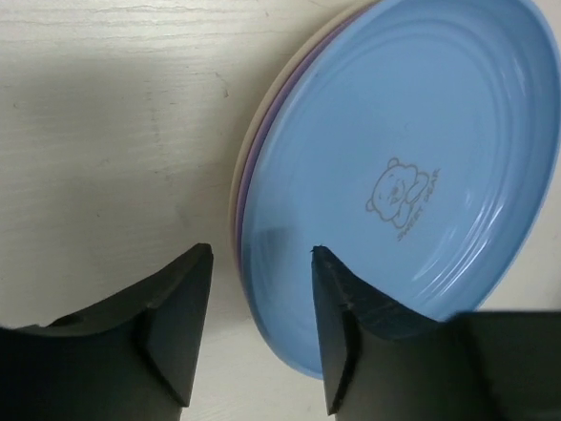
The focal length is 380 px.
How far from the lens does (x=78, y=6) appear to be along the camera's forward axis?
0.414ft

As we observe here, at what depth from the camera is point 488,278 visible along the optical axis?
0.787ft

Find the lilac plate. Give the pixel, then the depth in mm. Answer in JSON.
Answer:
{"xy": [257, 148], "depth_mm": 137}

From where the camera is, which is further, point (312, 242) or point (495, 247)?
point (495, 247)

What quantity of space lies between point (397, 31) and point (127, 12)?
10.5 centimetres

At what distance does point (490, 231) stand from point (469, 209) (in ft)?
0.078

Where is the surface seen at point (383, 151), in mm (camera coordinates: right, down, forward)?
(50, -29, 185)

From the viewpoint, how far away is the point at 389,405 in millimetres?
60

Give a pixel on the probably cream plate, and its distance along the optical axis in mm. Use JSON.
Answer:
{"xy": [238, 175], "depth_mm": 153}

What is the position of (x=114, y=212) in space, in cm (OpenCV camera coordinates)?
(-7.2, 0.1, 16.0)

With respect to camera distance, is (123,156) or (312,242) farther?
(312,242)

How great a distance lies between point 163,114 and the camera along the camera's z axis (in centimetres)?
15.2

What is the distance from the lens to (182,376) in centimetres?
11.3

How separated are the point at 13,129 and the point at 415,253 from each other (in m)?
0.209

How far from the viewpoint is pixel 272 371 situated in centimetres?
24.7

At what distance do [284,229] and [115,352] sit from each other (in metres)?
0.111

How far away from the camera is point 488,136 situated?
213 mm

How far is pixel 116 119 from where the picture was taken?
14.6cm

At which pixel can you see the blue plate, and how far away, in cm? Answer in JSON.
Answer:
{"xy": [424, 151], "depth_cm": 19.7}

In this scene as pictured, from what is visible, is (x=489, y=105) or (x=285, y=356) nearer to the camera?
(x=285, y=356)
